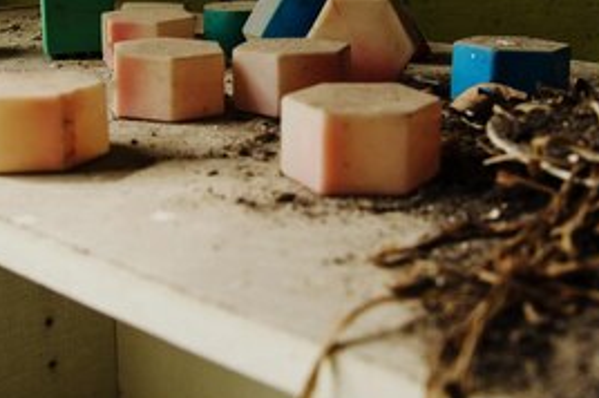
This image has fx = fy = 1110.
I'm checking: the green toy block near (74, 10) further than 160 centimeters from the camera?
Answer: no
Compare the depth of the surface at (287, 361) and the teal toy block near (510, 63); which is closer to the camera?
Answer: surface at (287, 361)
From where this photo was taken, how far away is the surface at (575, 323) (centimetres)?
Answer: 32.8
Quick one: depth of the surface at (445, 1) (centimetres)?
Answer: 85.1
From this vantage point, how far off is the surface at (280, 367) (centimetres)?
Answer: 33.3
